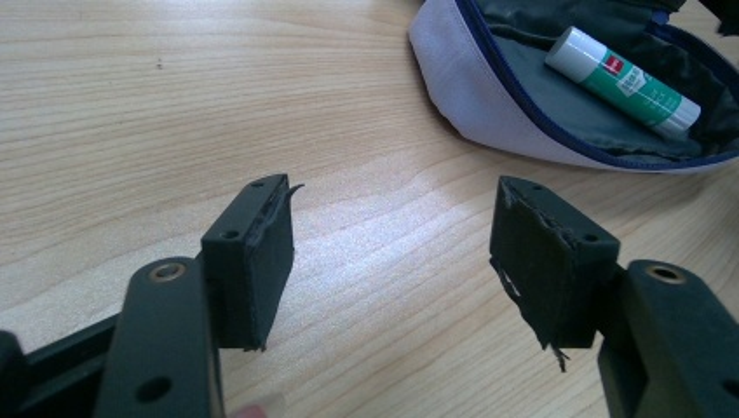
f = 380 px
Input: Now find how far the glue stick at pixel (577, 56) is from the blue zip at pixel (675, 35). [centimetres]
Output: about 10.4 cm
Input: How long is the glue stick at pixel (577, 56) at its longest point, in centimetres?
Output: about 9.9 cm
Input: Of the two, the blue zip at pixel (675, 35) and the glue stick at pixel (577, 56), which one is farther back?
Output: the blue zip
